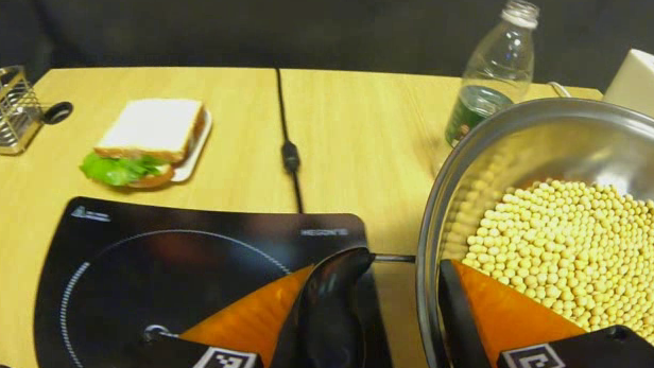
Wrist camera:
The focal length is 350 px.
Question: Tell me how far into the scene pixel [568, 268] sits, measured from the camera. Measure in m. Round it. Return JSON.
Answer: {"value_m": 0.17}

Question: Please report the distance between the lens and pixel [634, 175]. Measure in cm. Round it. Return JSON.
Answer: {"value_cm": 20}

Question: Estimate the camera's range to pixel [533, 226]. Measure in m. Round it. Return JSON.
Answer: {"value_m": 0.19}

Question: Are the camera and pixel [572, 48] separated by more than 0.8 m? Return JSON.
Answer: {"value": false}

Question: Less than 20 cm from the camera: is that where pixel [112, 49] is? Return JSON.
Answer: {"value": false}

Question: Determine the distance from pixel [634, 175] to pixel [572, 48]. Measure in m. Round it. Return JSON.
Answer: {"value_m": 0.51}

